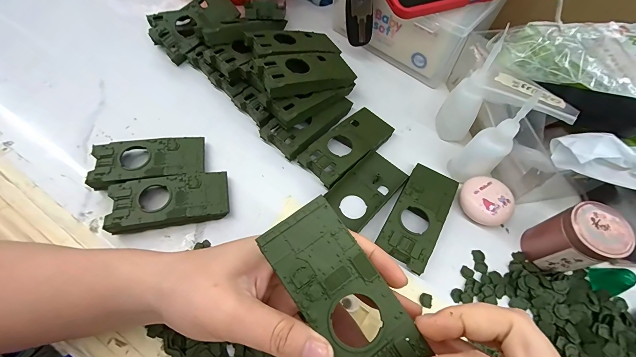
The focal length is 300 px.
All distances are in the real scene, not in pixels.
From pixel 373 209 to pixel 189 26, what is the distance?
33.2cm

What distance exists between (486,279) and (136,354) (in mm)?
295

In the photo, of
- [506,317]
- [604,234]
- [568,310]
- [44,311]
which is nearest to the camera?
[506,317]

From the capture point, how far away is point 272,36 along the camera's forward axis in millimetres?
340

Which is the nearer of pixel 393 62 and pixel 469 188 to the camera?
pixel 469 188

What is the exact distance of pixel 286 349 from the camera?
0.489ft

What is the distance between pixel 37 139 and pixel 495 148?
46.3 centimetres

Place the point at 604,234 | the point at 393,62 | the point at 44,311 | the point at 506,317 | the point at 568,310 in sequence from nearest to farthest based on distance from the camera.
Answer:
the point at 506,317, the point at 44,311, the point at 604,234, the point at 568,310, the point at 393,62

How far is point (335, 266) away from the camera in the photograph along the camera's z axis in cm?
16.3

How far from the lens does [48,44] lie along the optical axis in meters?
0.448

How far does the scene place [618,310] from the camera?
0.857ft

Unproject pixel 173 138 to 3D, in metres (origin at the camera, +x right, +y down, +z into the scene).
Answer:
(-0.150, -0.041, 0.315)

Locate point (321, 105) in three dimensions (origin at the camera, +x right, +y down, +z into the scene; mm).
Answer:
(4, -79, 331)

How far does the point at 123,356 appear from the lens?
0.234m

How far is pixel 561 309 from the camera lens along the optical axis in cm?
25.3

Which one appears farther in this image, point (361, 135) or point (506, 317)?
point (361, 135)

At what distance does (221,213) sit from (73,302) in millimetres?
122

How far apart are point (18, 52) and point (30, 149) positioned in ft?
0.639

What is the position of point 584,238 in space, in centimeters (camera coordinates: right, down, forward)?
(19.7, 4.4, 22.5)

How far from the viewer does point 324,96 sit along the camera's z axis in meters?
0.327

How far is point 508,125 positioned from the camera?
0.256 m

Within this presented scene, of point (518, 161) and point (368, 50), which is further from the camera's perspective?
point (368, 50)

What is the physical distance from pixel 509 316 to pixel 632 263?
0.768ft
